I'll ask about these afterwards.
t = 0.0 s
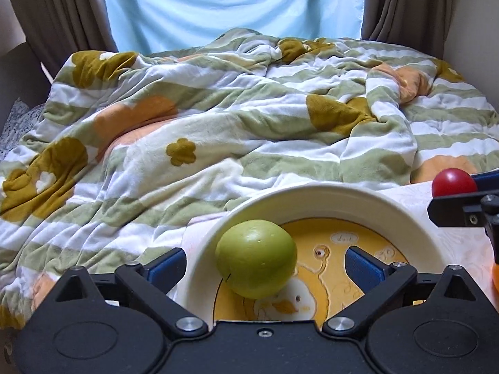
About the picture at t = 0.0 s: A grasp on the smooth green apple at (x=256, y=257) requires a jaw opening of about 5.1 centimeters.
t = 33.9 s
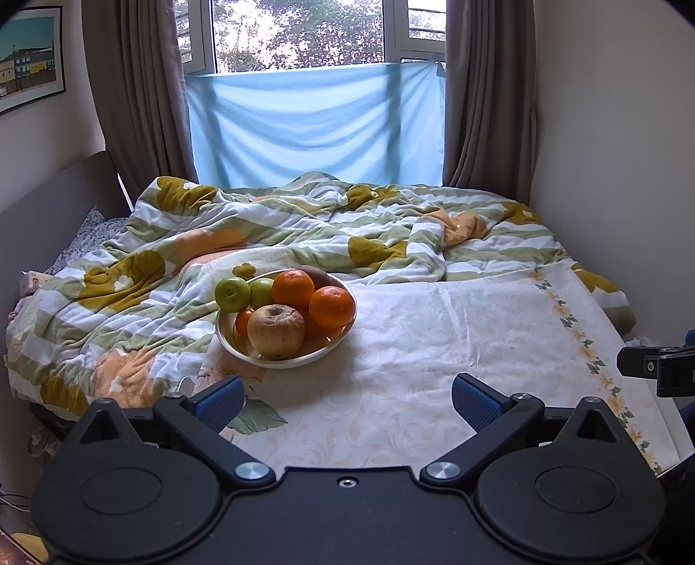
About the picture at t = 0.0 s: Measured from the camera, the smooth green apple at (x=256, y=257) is 14.5 centimeters away.
